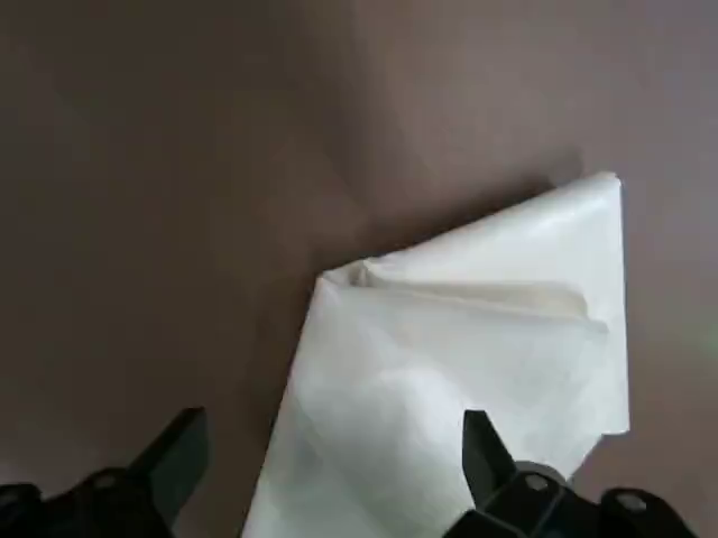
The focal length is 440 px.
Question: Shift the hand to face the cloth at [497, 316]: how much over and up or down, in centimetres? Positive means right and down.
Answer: 8.7, -1.3

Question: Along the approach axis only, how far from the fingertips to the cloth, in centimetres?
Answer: 10.5

